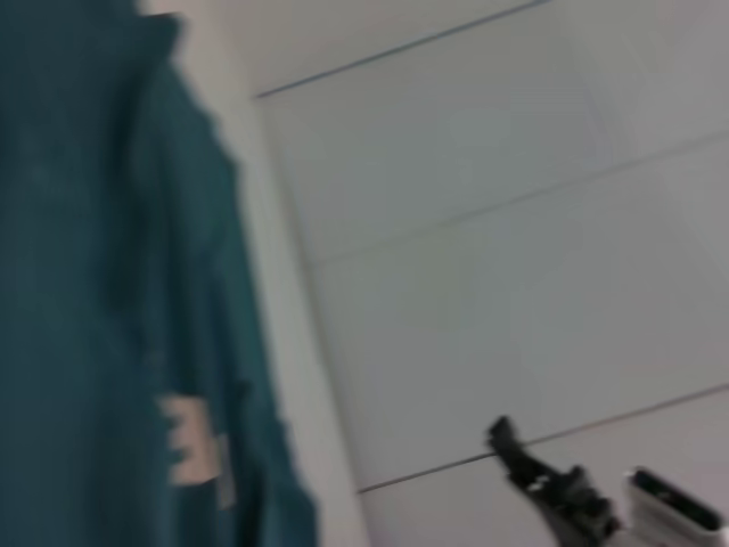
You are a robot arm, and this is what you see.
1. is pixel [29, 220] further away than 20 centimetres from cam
Yes
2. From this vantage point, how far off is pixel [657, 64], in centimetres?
118.0 centimetres
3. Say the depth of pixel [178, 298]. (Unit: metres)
0.445 metres
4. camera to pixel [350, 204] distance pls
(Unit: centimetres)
120.5 centimetres
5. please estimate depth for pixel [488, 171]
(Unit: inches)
46.0 inches
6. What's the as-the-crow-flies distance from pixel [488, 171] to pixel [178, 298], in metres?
0.820 metres
